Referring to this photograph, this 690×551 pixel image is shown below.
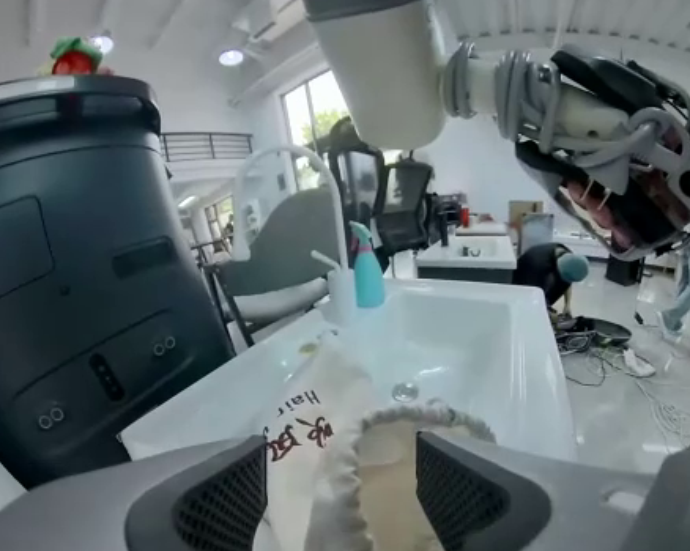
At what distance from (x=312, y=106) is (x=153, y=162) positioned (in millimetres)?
6851

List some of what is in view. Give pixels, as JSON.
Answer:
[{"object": "cloth bag", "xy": [361, 509]}, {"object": "window", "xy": [311, 106]}]

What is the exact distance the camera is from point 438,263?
1.00 m

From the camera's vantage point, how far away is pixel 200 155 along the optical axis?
528.4 cm

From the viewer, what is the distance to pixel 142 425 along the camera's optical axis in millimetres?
224

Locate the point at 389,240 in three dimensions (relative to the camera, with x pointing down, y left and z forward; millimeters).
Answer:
(-249, -308, 1640)

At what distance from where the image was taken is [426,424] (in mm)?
142

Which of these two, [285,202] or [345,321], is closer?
[345,321]

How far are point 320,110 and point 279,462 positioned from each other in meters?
7.16

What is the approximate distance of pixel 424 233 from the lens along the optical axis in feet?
6.03

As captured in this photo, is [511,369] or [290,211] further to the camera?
[290,211]

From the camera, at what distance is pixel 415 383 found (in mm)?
507

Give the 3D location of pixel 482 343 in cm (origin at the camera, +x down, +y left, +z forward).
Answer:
(15.4, -32.8, 50.0)

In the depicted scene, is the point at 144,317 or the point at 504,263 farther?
the point at 504,263

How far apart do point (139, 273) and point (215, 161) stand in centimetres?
677.4

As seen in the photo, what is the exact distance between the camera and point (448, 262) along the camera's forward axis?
981 millimetres

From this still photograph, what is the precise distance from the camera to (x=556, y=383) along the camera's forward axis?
220 millimetres

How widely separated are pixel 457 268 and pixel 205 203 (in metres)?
6.42
